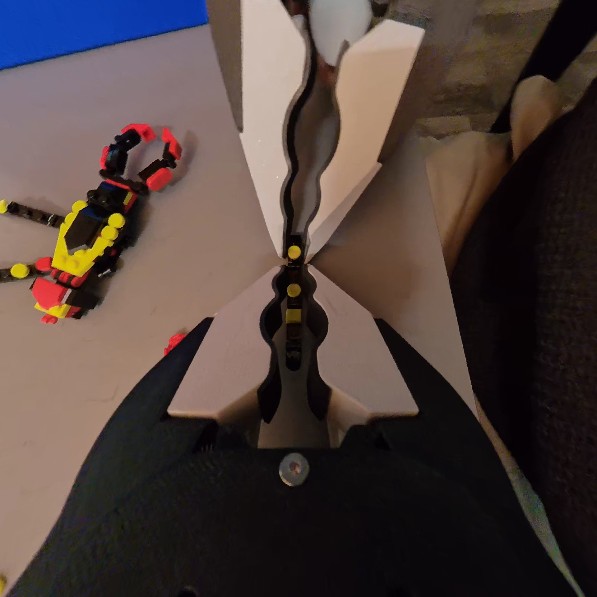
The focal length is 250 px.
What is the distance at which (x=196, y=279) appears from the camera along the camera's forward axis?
0.505 ft

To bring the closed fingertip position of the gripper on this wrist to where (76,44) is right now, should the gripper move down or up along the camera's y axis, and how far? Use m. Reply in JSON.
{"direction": "up", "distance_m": 0.174}

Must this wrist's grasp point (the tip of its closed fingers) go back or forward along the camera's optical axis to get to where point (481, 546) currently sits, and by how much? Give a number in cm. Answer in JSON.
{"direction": "back", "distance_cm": 11.2}

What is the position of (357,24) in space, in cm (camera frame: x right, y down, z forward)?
(2.3, -10.6, 9.7)

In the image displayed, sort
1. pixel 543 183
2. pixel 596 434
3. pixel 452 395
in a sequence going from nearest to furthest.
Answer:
1. pixel 452 395
2. pixel 596 434
3. pixel 543 183

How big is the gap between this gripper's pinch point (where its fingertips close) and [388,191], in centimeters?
8.1

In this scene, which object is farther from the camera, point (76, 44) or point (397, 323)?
point (76, 44)

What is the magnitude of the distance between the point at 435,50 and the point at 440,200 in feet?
0.496

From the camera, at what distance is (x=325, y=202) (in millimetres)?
119

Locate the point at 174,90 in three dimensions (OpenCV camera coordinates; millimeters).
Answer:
(-90, -152, 183)

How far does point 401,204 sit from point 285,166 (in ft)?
0.280

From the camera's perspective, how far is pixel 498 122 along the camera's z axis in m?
0.316

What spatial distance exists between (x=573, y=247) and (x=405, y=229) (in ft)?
0.244

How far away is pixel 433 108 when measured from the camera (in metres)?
1.006

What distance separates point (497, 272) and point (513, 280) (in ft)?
0.042

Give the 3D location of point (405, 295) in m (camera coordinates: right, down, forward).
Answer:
(0.063, -0.002, 0.148)

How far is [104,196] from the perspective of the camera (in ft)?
0.460

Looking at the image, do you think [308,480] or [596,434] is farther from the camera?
[596,434]

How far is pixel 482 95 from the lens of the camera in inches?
39.72

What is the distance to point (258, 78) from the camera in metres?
0.098

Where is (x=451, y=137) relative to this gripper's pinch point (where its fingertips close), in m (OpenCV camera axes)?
(0.148, -0.141, 0.089)

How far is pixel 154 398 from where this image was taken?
0.068 m

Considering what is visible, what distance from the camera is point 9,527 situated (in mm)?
129

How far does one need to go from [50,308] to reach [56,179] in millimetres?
99

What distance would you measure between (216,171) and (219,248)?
0.055 meters

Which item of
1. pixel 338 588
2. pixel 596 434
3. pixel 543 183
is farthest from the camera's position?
pixel 543 183
